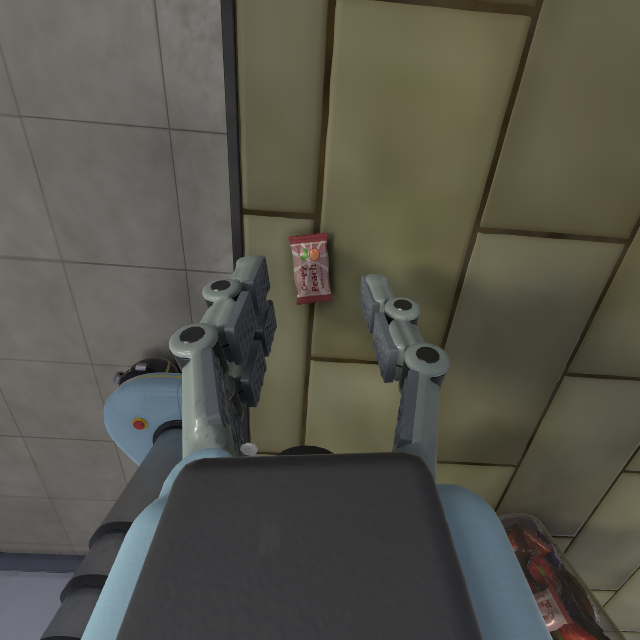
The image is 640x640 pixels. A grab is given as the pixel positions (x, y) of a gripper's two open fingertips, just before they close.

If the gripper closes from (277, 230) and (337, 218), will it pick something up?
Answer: No

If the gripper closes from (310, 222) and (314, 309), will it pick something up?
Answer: Yes

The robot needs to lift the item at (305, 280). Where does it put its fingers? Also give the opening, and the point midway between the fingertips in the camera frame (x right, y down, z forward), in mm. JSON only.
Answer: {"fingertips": [[277, 271], [346, 265]], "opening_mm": 44, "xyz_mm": [-5, -33, 183]}

